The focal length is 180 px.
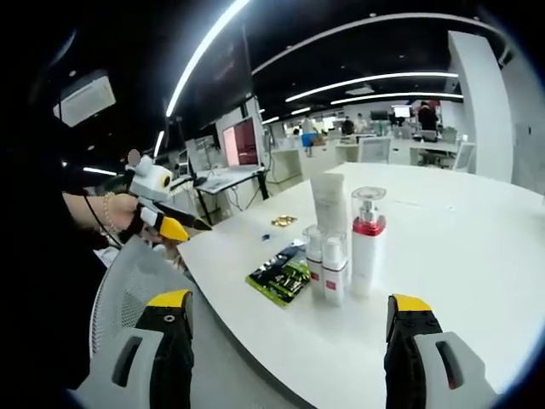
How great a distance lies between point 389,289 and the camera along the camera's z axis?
0.235 meters

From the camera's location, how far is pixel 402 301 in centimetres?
7.9

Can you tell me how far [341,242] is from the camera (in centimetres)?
20.3

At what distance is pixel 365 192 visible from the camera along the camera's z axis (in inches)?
7.71

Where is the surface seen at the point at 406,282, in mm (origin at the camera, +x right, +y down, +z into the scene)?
(209, 120, 233)

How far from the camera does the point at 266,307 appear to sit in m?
0.267

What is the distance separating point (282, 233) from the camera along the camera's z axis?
0.488 metres

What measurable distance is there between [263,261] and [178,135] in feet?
5.060

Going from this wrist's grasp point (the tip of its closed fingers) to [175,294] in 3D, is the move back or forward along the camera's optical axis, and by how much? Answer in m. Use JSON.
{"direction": "back", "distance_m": 0.038}

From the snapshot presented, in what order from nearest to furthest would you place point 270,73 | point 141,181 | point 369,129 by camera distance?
1. point 141,181
2. point 270,73
3. point 369,129

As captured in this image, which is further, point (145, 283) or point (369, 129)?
point (369, 129)

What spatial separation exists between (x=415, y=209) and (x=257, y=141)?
0.652 meters

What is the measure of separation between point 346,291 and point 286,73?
4.652 metres

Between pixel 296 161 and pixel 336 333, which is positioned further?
pixel 296 161

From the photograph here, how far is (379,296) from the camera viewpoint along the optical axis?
0.755ft

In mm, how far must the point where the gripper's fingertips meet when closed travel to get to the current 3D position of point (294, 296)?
172

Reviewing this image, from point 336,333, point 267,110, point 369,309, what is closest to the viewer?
point 336,333

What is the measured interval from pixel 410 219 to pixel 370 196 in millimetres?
328

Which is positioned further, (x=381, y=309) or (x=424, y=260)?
(x=424, y=260)

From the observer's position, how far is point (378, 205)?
184mm

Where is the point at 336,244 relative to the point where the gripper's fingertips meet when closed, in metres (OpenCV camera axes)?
(0.051, -0.017, 0.072)

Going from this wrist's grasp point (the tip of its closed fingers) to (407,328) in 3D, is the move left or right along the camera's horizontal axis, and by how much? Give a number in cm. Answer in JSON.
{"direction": "right", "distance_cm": 4.7}

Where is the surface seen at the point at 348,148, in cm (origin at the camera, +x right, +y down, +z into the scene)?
(98.6, -94.5, 244.9)

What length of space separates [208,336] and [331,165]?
277.4cm

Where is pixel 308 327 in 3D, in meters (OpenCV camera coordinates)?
(0.037, 0.166, 0.215)

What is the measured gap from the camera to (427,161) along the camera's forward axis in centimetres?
233.1

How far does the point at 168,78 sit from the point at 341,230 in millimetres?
3448
